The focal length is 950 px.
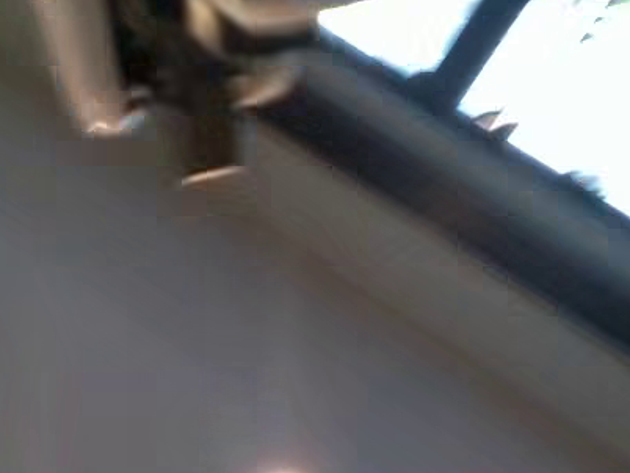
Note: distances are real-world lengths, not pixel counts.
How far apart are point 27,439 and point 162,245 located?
419 mm

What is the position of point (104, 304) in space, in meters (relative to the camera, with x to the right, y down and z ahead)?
(-0.339, 0.110, 1.516)

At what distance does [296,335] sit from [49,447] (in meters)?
0.469

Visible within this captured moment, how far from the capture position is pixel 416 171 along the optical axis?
5.353 feet

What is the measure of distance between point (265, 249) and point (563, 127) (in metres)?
0.556

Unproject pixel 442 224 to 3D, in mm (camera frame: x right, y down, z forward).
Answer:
(216, -20, 1638)

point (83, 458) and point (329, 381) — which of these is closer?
point (83, 458)

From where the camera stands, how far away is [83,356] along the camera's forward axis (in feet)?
4.764

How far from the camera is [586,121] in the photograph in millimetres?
1666

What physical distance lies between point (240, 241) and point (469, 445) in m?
0.529

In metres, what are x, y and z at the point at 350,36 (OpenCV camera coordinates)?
(0.061, -0.351, 1.693)

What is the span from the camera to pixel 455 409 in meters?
1.684

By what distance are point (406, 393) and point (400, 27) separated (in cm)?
62.9

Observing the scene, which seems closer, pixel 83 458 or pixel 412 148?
pixel 83 458

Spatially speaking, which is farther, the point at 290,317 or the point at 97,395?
the point at 290,317

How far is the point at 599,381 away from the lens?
1.687 metres

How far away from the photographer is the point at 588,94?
164.7 centimetres

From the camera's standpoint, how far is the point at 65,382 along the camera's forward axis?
55.70 inches

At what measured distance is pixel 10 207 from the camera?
5.075ft

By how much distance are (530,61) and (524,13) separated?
0.274 ft

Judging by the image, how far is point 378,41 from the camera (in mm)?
1679
